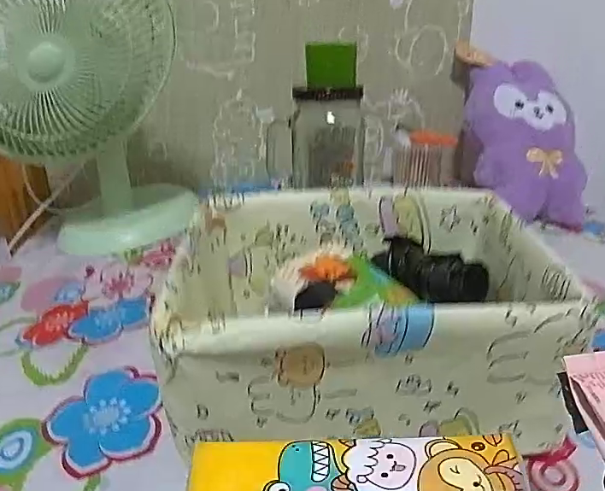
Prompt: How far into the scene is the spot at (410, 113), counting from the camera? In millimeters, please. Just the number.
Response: 657

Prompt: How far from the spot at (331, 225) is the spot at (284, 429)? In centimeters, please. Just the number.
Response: 15.3

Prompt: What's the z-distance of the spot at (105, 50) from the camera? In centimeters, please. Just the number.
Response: 40.8

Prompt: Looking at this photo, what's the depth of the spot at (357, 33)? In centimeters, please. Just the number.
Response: 61.6

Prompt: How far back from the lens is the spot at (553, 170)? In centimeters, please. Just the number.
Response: 53.3

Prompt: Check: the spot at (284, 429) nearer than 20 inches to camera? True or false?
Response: true

